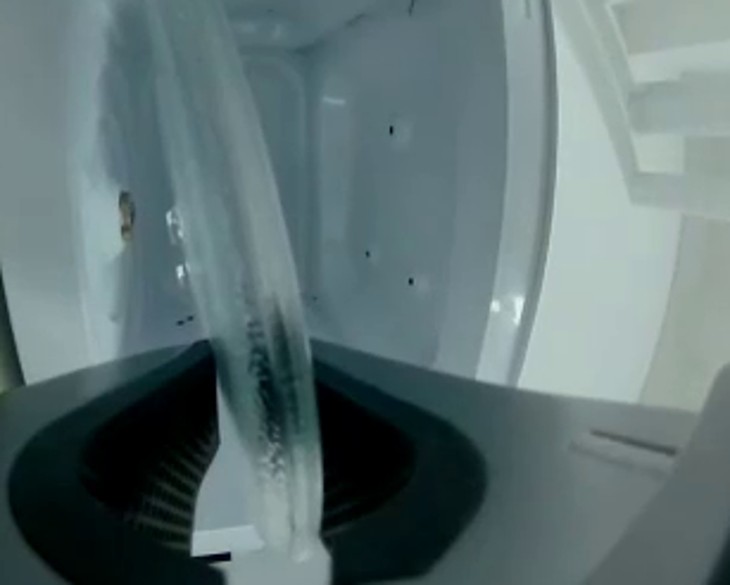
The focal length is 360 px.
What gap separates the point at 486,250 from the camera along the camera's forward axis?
185mm

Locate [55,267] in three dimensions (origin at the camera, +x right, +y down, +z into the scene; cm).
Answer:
(-11.3, -0.2, 10.4)

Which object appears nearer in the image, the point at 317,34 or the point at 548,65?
the point at 548,65

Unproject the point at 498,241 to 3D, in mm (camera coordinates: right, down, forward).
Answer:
(63, -22, 176)

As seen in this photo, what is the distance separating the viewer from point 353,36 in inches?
9.55

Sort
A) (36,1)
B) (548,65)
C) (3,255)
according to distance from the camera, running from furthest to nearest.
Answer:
1. (548,65)
2. (3,255)
3. (36,1)

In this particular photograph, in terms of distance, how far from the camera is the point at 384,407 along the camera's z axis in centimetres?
7.9

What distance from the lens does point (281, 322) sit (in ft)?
0.30

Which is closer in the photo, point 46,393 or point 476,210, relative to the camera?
point 46,393

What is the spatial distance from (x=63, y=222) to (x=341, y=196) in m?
0.26

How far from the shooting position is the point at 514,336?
0.21m

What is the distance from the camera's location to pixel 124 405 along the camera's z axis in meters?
0.07

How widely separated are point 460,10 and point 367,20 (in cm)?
10.3

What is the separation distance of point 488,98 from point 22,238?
20.8 cm

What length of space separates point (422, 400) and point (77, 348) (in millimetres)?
134

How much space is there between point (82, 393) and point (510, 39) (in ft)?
0.65

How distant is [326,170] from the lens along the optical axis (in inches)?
13.56

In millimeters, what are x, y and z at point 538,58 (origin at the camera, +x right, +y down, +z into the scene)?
(87, -99, 144)

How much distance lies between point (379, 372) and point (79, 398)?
6.8 centimetres

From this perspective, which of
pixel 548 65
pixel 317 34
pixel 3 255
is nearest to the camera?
pixel 3 255

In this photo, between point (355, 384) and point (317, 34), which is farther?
point (317, 34)

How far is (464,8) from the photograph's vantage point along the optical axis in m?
0.14

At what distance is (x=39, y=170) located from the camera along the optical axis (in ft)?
0.28
